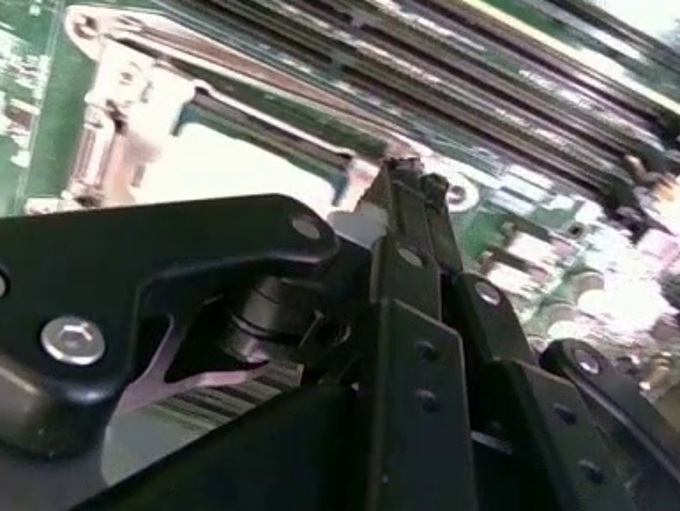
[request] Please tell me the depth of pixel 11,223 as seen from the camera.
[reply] ~8.4 cm
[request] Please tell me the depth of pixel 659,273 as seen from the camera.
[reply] ~18.1 cm
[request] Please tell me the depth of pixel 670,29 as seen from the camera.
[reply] ~14.4 cm
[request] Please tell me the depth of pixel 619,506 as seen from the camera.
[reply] ~8.0 cm
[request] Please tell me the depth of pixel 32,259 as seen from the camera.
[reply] ~8.1 cm
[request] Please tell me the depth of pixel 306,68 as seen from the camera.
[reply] ~15.4 cm
